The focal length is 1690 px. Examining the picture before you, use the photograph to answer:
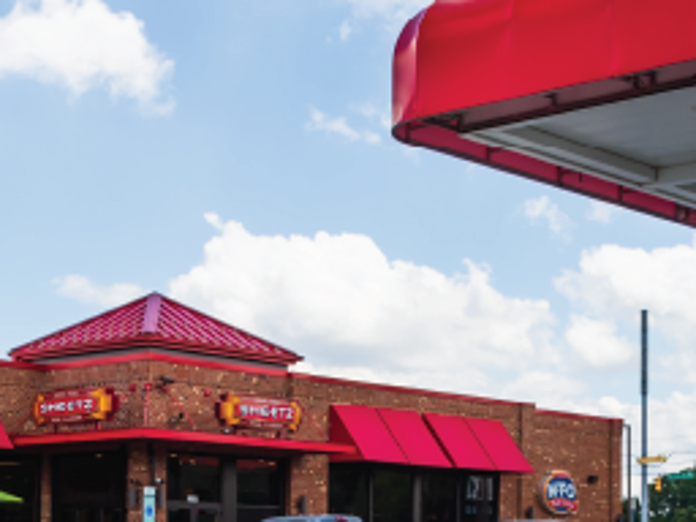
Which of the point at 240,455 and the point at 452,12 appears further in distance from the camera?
the point at 240,455

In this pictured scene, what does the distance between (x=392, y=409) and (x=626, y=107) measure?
28.4 metres

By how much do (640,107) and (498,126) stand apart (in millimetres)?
1523

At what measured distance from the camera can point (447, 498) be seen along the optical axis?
157ft

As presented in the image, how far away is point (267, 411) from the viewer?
3910 centimetres

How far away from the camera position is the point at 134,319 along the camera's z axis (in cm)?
4080

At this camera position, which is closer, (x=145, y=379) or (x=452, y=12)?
(x=452, y=12)

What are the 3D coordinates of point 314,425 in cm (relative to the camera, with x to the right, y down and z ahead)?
(-84, 406, 4183)

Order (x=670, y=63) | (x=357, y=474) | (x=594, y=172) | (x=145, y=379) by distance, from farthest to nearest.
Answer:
(x=357, y=474)
(x=145, y=379)
(x=594, y=172)
(x=670, y=63)

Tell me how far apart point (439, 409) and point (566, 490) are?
6288mm

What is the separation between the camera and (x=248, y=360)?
41.8m

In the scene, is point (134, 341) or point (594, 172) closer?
point (594, 172)

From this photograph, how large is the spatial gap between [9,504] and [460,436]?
12930mm

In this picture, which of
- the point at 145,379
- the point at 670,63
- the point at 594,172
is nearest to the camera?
the point at 670,63

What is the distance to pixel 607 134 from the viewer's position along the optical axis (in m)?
18.6

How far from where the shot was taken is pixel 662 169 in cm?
2044

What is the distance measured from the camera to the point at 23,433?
3962 cm

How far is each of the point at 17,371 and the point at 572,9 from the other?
85.2 feet

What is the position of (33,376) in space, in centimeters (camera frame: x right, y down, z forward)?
(-743, 273, 4014)

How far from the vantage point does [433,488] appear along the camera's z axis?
156 feet

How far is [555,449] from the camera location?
51.6 metres

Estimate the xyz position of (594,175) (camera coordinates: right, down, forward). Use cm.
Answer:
(301, -105, 2059)

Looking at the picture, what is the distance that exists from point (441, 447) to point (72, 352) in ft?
35.4
